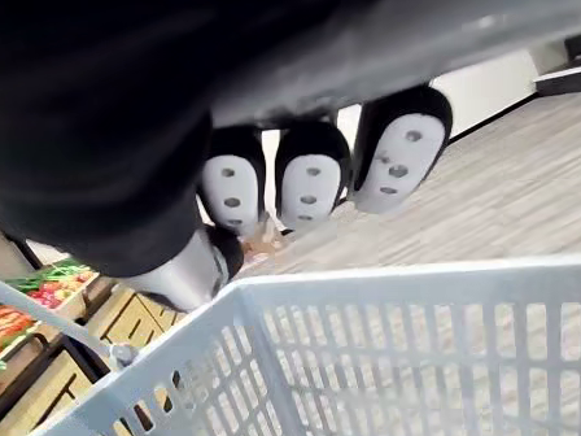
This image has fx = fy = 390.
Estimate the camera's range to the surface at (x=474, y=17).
Around 67 millimeters
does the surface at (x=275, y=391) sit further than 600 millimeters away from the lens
No
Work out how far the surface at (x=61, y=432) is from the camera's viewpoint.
Around 200 millimeters
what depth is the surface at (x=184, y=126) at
Around 65 millimeters
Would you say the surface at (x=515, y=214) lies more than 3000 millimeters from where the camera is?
No
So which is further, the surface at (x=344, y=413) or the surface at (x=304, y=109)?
The surface at (x=344, y=413)
